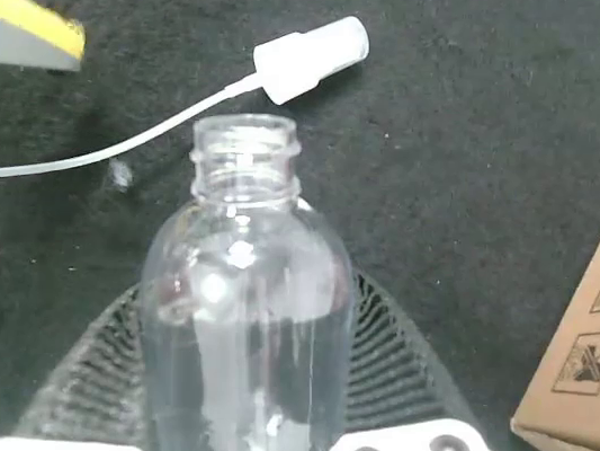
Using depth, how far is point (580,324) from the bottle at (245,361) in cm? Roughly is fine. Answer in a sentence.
It comes to 14 cm.
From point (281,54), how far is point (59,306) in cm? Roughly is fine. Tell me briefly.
Around 12 cm.
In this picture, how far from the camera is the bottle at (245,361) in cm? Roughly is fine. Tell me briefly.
Looks like 10 cm.
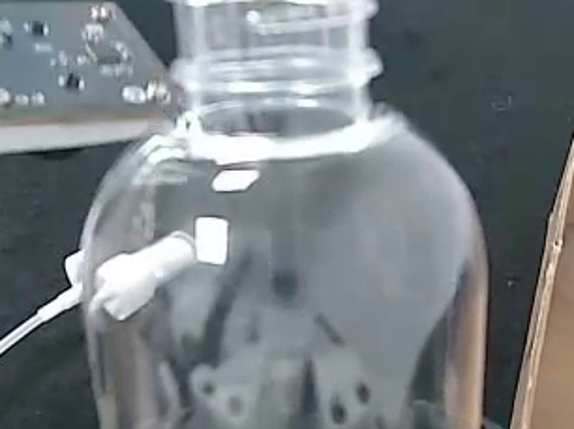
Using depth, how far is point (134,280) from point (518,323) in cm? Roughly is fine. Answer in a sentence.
It comes to 18 cm.
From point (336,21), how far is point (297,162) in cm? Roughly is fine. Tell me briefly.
Around 2 cm.
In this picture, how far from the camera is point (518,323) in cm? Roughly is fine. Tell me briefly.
Looks like 27 cm.
